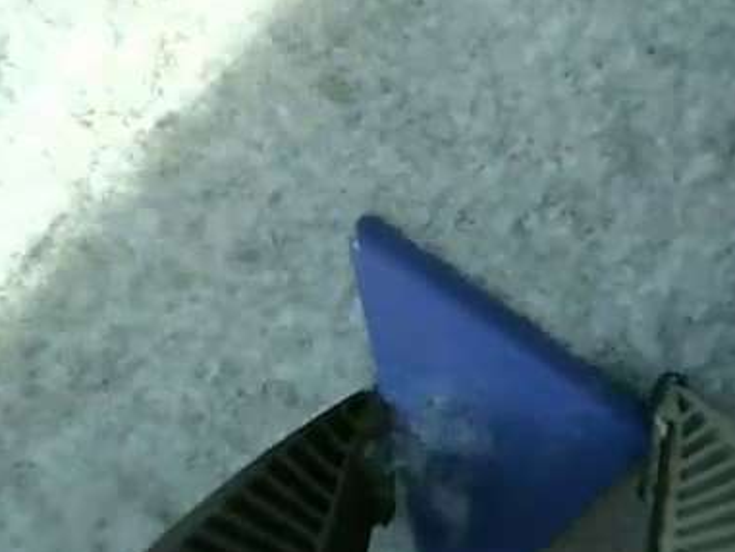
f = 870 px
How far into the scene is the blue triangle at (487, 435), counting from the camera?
The depth is 0.115 metres.
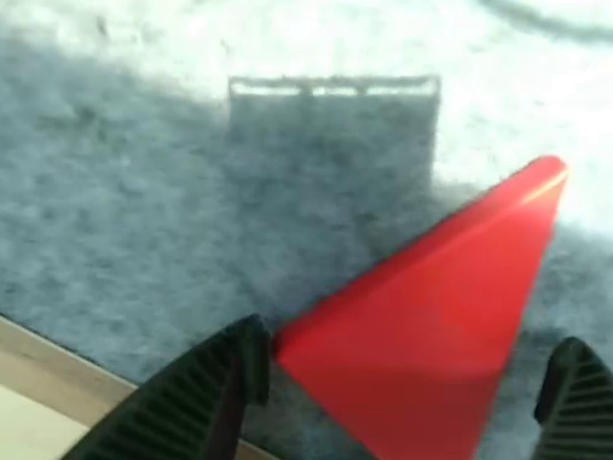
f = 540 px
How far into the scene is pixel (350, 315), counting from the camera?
The depth is 0.105 metres.
